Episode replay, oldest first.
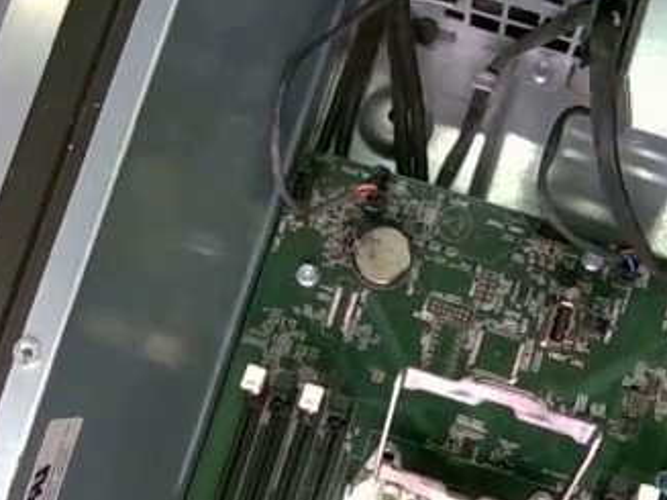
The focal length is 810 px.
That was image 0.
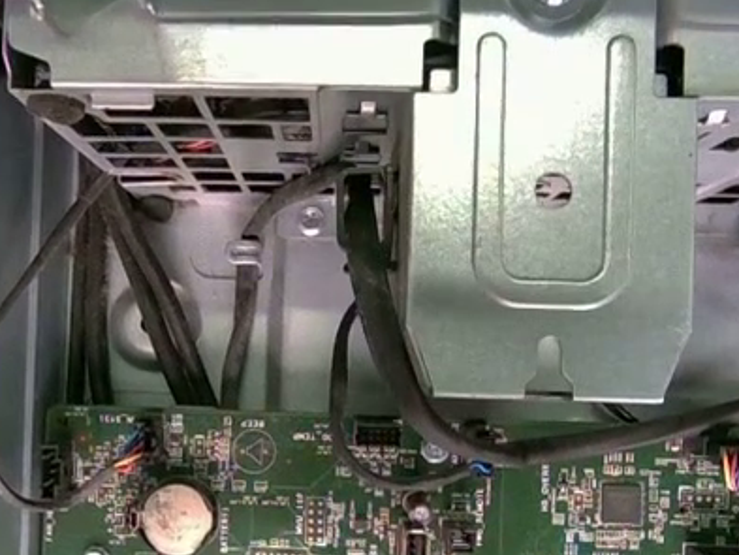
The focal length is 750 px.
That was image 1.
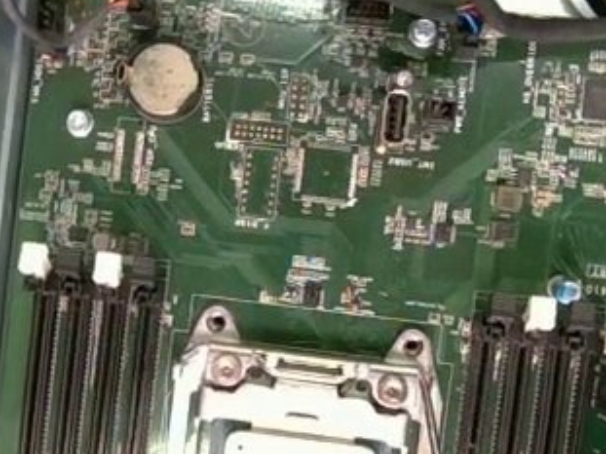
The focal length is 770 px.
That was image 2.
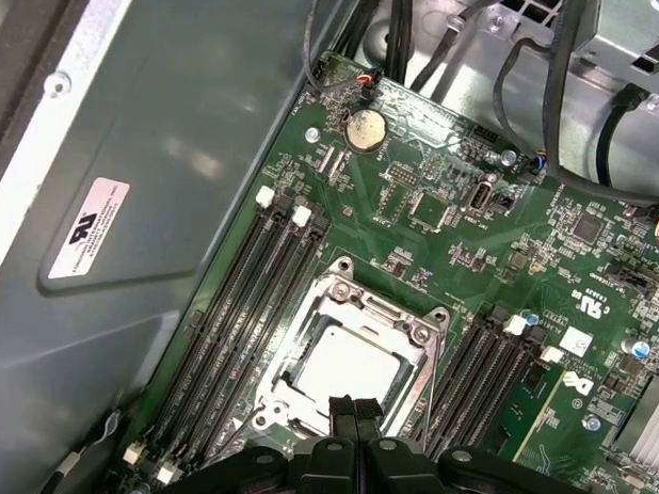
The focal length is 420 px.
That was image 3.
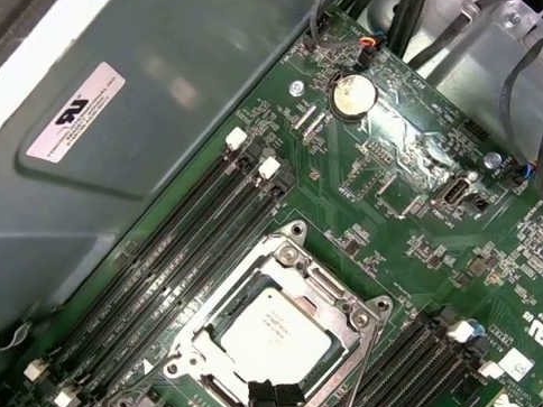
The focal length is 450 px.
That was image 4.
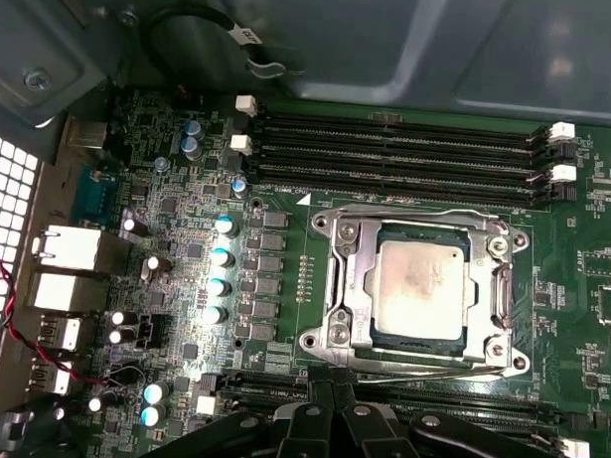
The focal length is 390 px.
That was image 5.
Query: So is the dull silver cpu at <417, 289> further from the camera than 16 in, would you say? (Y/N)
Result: N
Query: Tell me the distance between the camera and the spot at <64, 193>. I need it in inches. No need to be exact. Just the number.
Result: 7
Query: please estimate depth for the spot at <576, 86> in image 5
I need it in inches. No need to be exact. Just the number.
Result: 7
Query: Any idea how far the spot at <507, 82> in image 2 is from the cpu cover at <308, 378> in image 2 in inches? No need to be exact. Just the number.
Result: 4
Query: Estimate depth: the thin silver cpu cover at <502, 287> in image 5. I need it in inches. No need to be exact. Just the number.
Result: 7
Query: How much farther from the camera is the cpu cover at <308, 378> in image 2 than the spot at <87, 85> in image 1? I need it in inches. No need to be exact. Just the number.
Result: 3
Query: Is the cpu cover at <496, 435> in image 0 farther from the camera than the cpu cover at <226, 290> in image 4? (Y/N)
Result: Y
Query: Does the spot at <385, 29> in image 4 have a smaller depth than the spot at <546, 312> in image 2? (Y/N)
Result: N
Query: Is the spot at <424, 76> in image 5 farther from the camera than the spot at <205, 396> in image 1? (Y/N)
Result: N
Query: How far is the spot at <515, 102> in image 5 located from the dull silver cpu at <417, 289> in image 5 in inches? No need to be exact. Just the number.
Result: 4
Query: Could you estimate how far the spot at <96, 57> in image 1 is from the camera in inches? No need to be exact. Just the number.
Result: 5
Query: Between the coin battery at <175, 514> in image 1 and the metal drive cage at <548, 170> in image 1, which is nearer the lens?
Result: metal drive cage
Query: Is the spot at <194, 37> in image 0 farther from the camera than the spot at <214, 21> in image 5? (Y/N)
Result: Y
